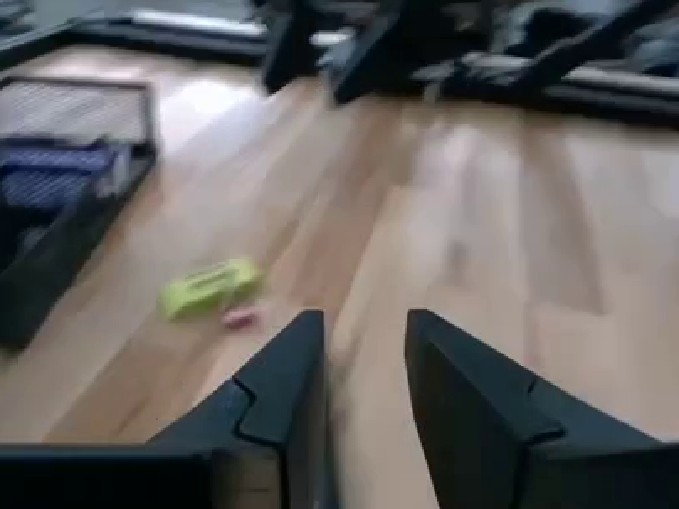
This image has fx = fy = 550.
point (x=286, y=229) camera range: 33.1 centimeters
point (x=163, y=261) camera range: 29.5 centimeters
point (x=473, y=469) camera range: 7.4 centimeters
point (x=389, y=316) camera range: 27.3 centimeters
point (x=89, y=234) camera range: 28.8 centimeters
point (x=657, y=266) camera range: 32.8 centimeters
